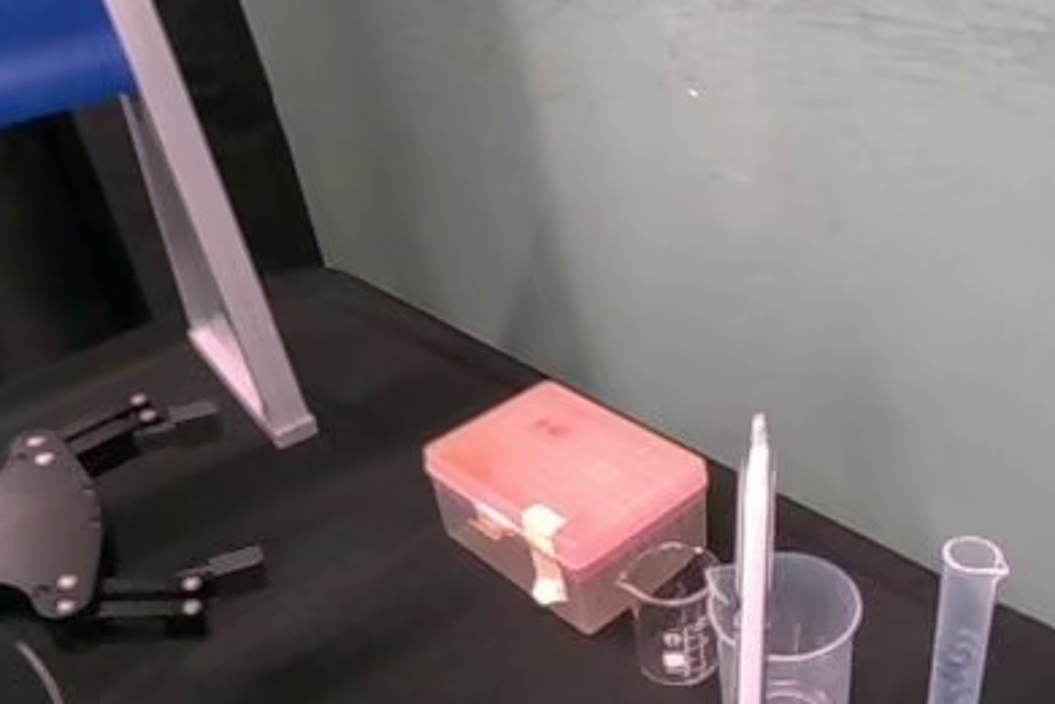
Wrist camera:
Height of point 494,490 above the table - 5.2 centimeters.
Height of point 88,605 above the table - 10.3 centimeters.
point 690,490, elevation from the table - 4.7 centimeters.
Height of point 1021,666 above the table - 0.0 centimeters.
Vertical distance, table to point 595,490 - 5.3 centimeters.
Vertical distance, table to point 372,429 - 0.0 centimeters.
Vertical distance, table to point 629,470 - 5.3 centimeters.
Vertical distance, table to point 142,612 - 9.6 centimeters.
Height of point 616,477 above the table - 5.3 centimeters.
